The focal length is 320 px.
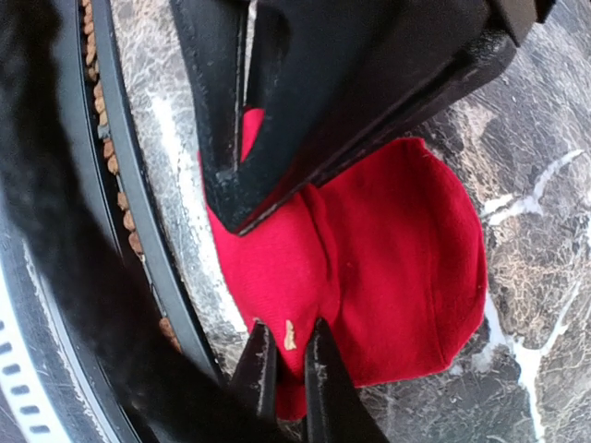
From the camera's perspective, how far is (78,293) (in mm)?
105

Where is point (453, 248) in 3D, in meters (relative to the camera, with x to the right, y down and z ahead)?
(0.054, 0.009, 0.092)

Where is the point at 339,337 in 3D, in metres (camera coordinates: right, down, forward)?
(0.017, 0.037, 0.096)

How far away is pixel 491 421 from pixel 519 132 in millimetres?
121

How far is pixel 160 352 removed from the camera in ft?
0.338

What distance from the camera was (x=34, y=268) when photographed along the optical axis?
103 mm

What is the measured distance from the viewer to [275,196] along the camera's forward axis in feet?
0.214

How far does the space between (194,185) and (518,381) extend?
15.1cm

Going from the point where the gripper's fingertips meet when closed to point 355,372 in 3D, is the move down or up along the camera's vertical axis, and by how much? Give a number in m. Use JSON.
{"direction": "down", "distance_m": 0.020}

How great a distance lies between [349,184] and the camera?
3.94 inches

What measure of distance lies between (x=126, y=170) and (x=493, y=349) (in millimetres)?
156

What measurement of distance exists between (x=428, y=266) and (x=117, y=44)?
155 mm

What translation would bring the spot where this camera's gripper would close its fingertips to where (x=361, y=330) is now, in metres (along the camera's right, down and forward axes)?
(0.023, 0.005, 0.015)

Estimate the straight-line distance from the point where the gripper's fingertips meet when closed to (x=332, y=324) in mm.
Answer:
17

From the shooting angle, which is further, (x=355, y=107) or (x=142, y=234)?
(x=142, y=234)

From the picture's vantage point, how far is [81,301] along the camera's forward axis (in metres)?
0.105

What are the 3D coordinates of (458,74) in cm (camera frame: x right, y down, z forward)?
(3.0, -2.6, 4.5)

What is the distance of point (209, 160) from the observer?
0.252ft

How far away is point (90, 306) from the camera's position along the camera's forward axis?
0.344 feet

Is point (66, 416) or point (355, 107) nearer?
point (355, 107)

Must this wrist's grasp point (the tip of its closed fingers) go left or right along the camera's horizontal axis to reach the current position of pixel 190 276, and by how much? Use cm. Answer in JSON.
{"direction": "left", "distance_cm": 3.4}

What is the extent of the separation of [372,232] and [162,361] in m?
0.087

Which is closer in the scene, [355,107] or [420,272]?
[355,107]

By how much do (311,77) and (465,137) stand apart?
0.094 meters

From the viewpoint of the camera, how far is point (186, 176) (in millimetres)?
106
